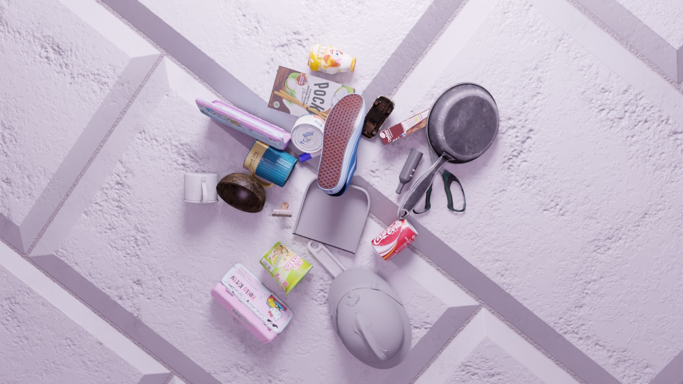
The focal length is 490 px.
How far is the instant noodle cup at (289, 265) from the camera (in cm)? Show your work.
Endpoints: (268, 249), (300, 281)
True size ≈ 11.1 cm
Size in the image = sqrt((300 - 268)^2 + (281 - 249)^2) = 45 px
Depth = focal length * true size / size in the image = 490 * 11.1 / 45 = 120.9 cm
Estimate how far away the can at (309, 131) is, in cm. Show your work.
Endpoints: (308, 114), (308, 153)
True size ≈ 9.3 cm
Size in the image = 153 - 114 = 39 px
Depth = focal length * true size / size in the image = 490 * 9.3 / 39 = 116.8 cm
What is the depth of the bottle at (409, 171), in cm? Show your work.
Endpoints: (417, 150), (397, 194)
True size ≈ 11.6 cm
Size in the image = sqrt((417 - 397)^2 + (194 - 150)^2) = 48 px
Depth = focal length * true size / size in the image = 490 * 11.6 / 48 = 118.4 cm
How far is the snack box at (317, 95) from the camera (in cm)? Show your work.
Endpoints: (277, 70), (354, 92)
True size ≈ 19.1 cm
Size in the image = sqrt((354 - 277)^2 + (92 - 70)^2) = 80 px
Depth = focal length * true size / size in the image = 490 * 19.1 / 80 = 117.0 cm
